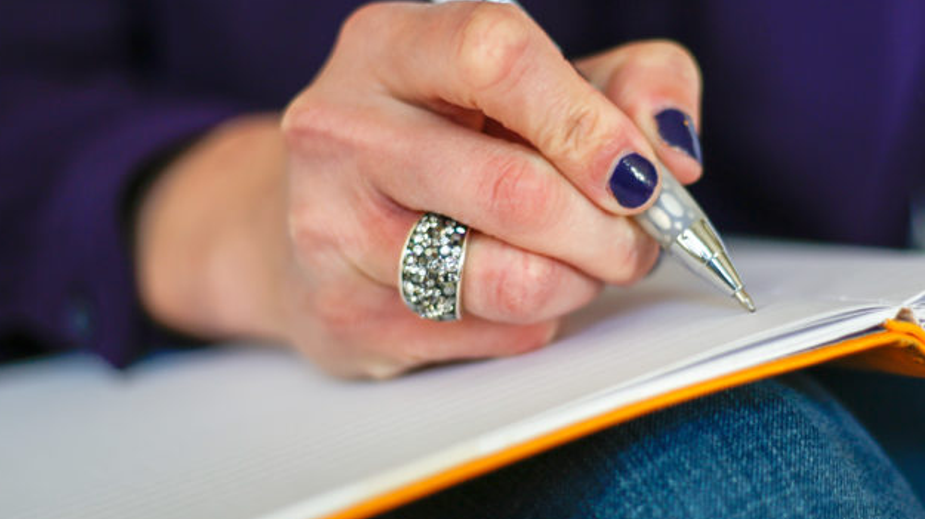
Prompt: Could you tell me the width of the silver ring at <434, 268> (cm)?
Response: 1.1 cm

